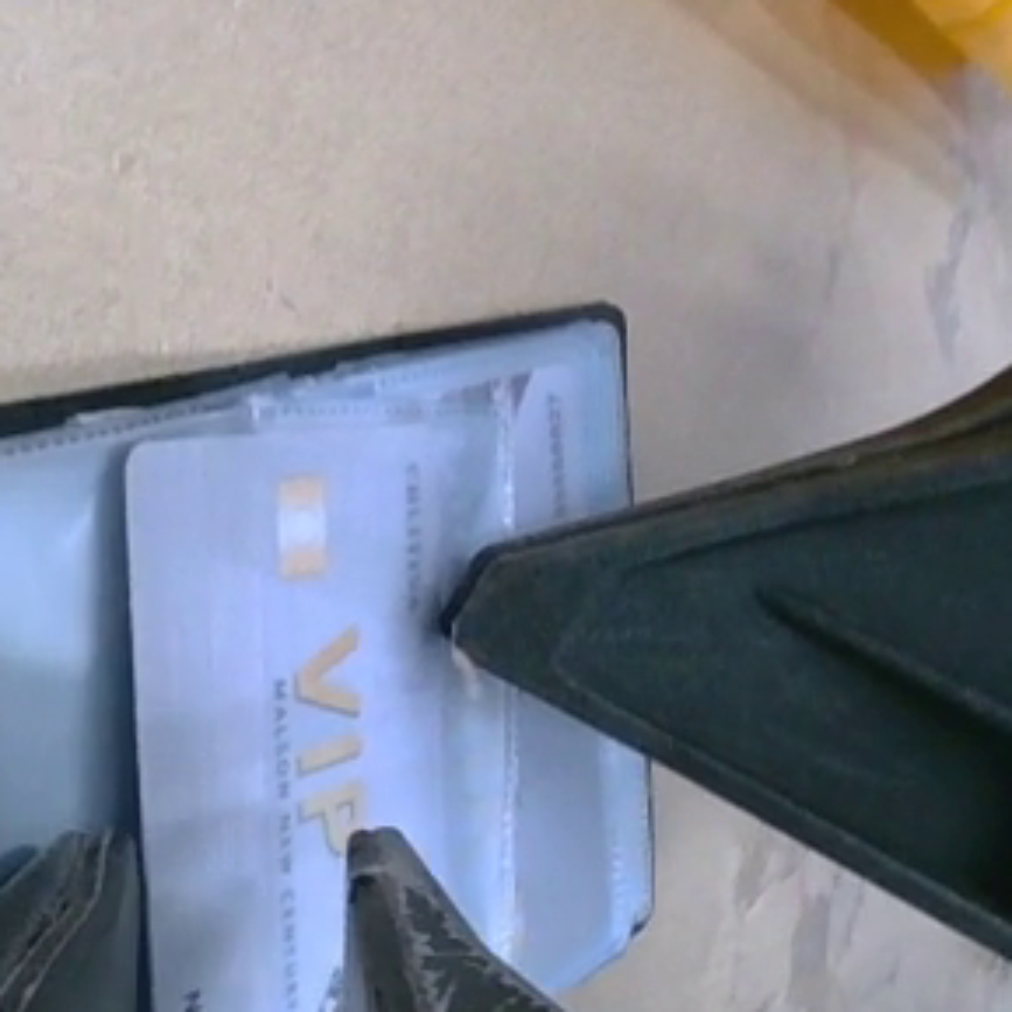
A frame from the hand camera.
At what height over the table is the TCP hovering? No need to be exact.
The drop is 2 cm.
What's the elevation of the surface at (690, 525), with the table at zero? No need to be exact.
It's 4 cm up.
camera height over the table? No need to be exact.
The camera is at 11 cm.
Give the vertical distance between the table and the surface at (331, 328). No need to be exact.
It's 0 cm up.
